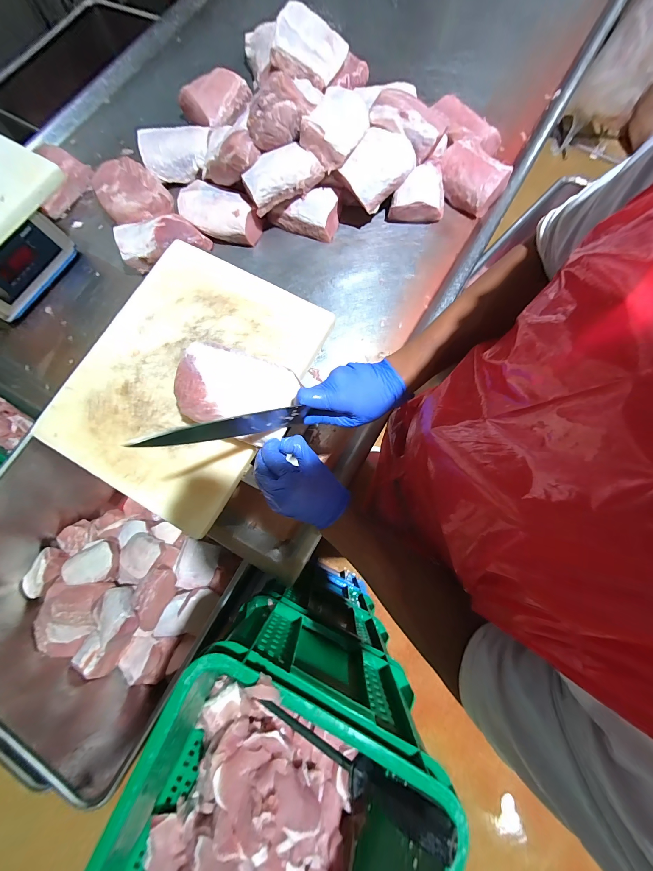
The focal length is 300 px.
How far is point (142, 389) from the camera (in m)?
0.44
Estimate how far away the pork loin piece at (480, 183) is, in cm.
69.7
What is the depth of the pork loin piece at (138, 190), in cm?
69.8
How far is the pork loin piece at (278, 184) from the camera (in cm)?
63.6
